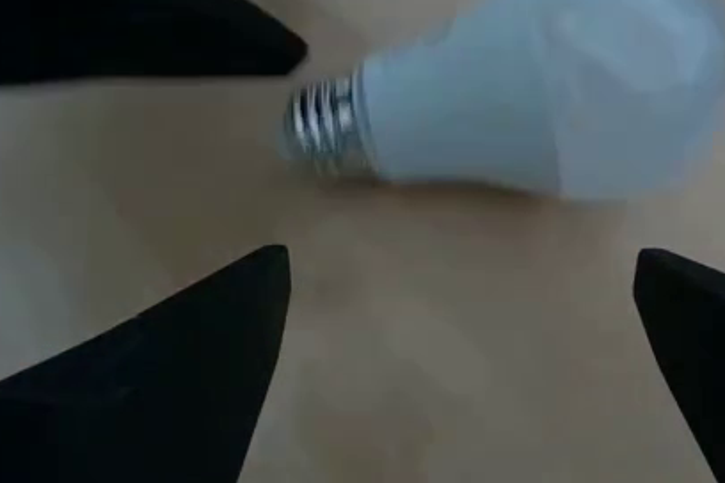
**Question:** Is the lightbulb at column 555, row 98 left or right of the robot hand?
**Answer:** right

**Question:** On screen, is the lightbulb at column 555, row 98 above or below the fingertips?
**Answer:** above

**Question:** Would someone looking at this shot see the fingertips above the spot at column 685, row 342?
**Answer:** yes

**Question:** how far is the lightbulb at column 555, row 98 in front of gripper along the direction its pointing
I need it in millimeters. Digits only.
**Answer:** 14

